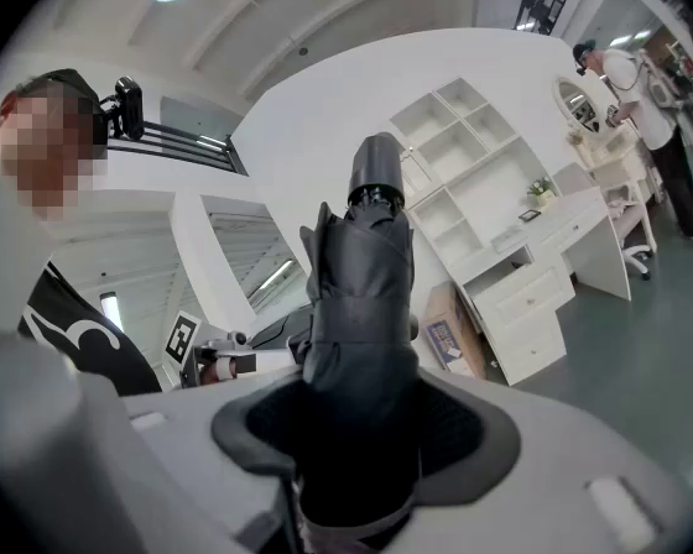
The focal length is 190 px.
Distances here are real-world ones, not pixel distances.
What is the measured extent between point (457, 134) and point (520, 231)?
952mm

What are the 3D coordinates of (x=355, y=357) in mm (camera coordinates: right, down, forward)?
(4, 38, 84)

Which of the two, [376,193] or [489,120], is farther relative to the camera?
[489,120]

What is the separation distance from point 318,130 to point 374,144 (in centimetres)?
205.1

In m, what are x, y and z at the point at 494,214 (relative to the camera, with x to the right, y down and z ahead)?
(1.142, -0.490, 1.153)

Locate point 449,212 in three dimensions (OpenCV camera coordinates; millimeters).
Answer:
(810, -517, 1295)

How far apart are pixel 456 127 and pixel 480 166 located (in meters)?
0.347

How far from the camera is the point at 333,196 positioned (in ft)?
5.519

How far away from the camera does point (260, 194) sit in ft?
6.704

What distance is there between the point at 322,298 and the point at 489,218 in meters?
1.623

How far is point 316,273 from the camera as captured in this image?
99mm

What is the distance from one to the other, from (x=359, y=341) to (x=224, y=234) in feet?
9.664

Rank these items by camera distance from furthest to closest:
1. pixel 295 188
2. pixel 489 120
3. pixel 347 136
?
1. pixel 295 188
2. pixel 347 136
3. pixel 489 120

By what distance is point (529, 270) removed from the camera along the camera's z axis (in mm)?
497

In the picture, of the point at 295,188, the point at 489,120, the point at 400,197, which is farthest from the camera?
the point at 295,188

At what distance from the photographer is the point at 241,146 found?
6.733ft

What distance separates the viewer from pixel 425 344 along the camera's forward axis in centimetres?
124.2

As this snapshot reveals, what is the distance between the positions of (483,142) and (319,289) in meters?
1.532

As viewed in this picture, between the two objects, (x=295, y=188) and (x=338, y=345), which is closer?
(x=338, y=345)

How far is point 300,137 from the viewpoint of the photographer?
169.5cm

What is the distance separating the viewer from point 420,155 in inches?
42.48

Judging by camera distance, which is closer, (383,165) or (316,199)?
(383,165)

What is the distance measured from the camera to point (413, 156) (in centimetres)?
109.6
